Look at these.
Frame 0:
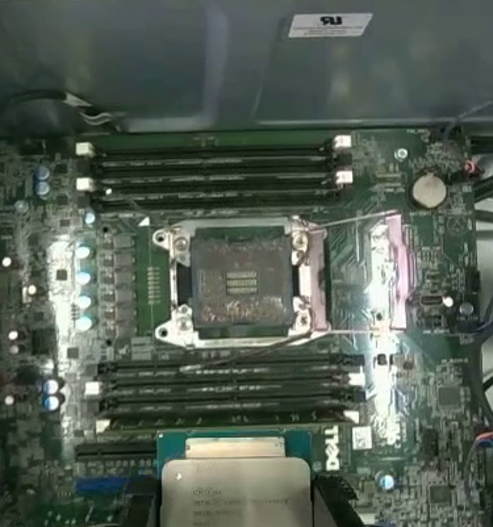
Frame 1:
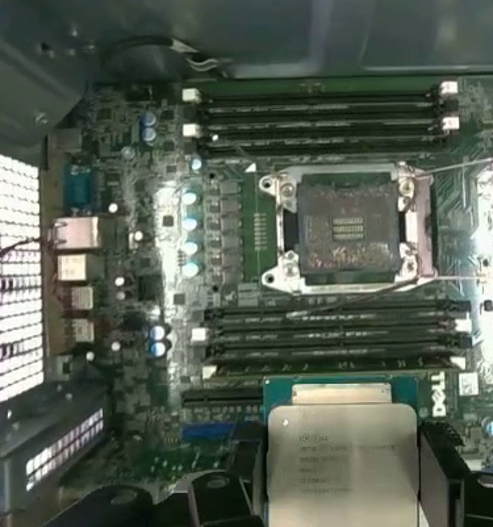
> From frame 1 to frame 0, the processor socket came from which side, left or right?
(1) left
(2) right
2
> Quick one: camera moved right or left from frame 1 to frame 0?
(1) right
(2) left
1
